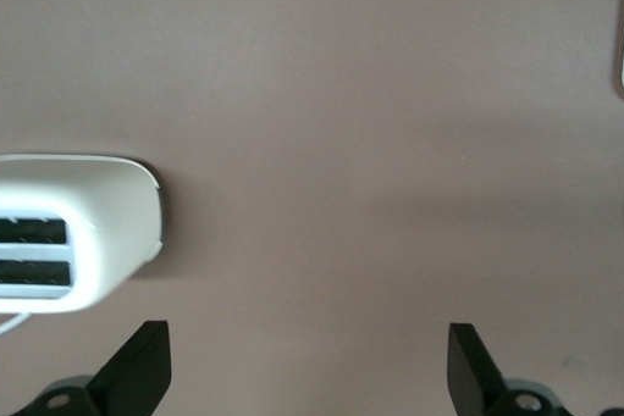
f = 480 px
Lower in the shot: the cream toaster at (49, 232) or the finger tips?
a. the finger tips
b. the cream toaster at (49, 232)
a.
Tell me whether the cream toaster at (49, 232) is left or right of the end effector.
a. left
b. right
a.
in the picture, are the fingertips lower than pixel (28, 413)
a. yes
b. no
b.
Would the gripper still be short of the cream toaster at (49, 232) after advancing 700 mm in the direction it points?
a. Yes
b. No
b.
